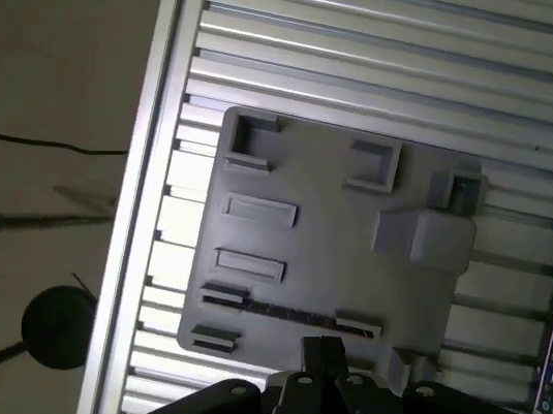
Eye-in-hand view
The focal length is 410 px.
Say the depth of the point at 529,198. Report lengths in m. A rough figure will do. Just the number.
0.33
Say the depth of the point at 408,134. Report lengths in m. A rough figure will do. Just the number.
0.34
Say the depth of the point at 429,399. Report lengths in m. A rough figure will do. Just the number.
0.11
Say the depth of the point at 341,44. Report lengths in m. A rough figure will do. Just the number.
0.34
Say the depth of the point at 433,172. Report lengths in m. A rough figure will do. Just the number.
0.33
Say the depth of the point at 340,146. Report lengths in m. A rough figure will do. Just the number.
0.34
